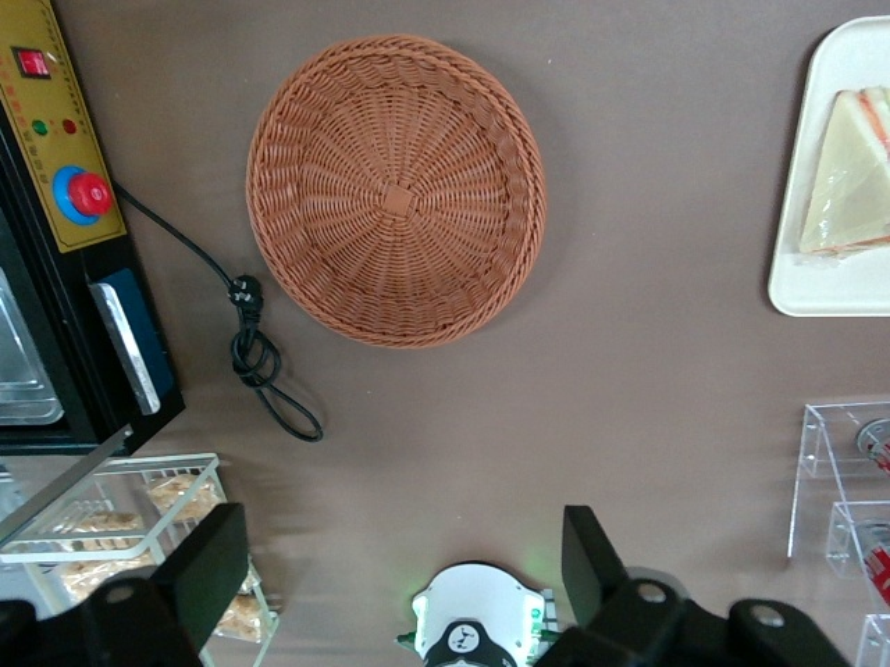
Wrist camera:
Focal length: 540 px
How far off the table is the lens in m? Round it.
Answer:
0.57 m
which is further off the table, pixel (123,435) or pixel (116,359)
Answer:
pixel (123,435)
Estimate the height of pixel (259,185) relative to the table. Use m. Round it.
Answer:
0.05 m
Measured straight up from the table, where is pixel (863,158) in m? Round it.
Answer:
0.05 m
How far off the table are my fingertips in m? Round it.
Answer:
0.44 m
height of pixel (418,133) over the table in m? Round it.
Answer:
0.02 m
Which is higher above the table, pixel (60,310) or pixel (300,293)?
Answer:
pixel (60,310)
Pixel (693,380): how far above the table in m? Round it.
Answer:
0.00 m
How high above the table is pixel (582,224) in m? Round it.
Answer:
0.00 m
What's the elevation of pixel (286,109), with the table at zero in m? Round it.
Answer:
0.05 m
